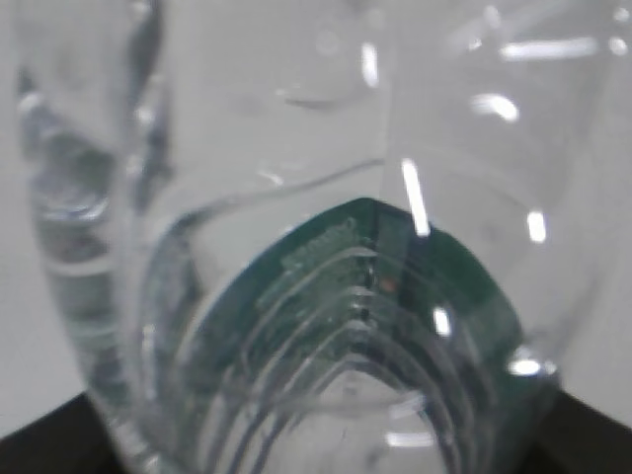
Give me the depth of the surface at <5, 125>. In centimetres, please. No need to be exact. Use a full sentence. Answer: The surface at <5, 125> is at a depth of 23 cm.
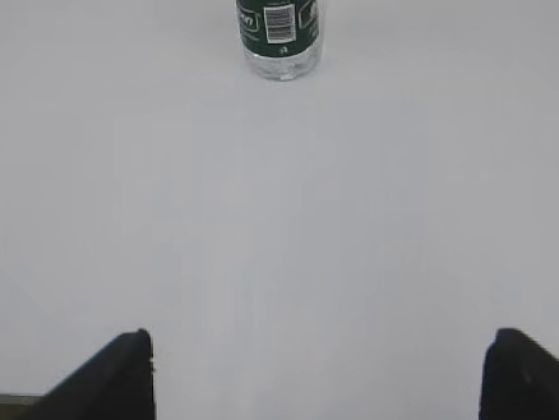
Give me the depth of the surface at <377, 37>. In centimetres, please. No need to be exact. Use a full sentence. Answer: The surface at <377, 37> is at a depth of 51 cm.
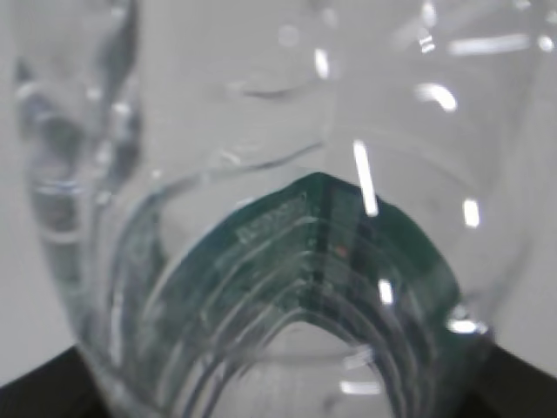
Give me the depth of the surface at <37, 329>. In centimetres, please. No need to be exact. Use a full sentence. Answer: The surface at <37, 329> is at a depth of 30 cm.
